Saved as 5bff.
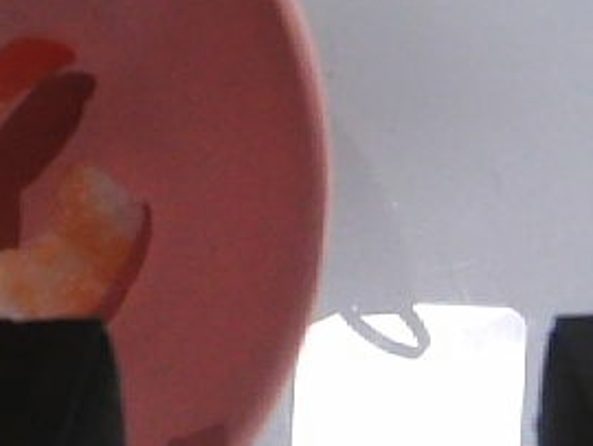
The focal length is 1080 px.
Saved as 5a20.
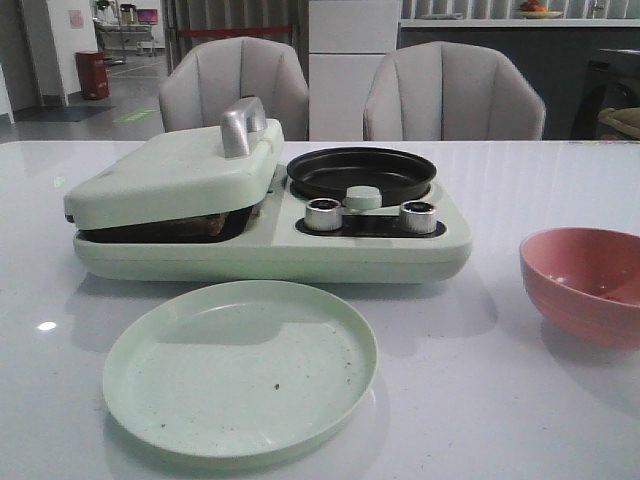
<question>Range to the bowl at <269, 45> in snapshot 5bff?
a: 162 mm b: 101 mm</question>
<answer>a: 162 mm</answer>
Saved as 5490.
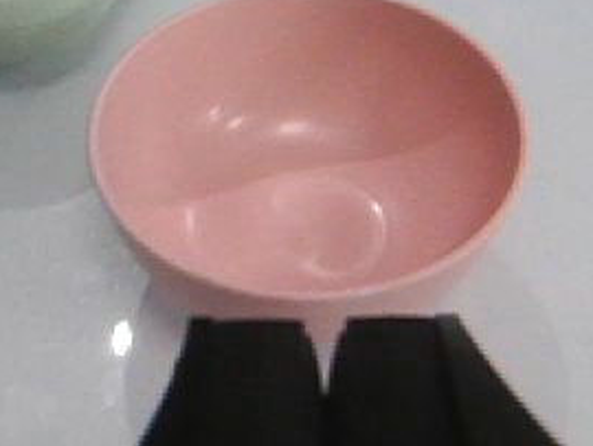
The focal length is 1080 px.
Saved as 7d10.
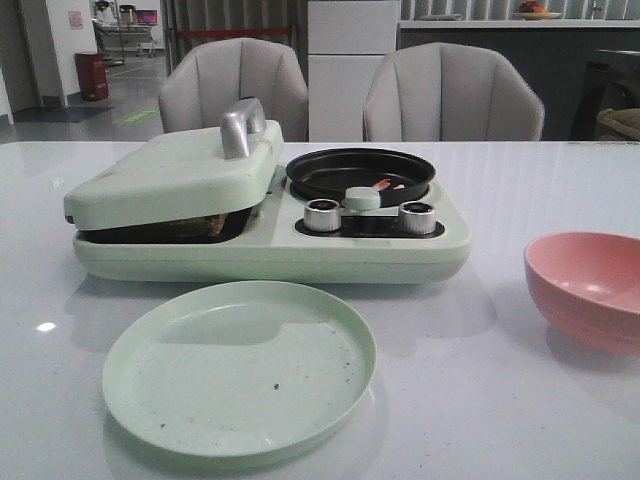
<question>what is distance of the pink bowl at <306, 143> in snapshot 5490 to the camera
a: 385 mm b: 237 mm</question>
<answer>a: 385 mm</answer>
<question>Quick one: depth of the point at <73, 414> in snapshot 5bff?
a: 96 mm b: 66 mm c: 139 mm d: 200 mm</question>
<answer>a: 96 mm</answer>
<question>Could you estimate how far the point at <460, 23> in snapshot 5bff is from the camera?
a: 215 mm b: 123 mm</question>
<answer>a: 215 mm</answer>
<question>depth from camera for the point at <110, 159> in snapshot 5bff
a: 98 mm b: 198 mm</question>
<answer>b: 198 mm</answer>
